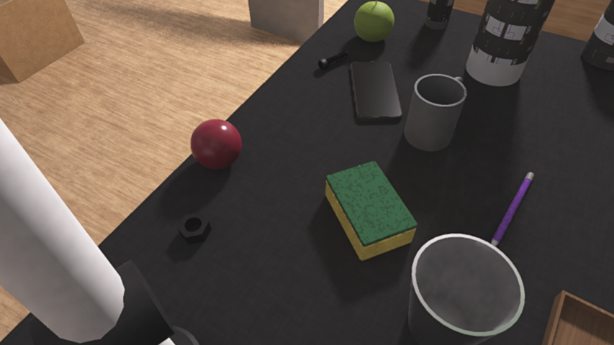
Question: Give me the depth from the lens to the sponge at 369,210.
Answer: 18.4 inches

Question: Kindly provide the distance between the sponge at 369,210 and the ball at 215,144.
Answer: 8.1 inches

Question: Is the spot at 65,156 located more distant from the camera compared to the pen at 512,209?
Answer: yes

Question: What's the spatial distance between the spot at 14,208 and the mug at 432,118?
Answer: 18.2 inches

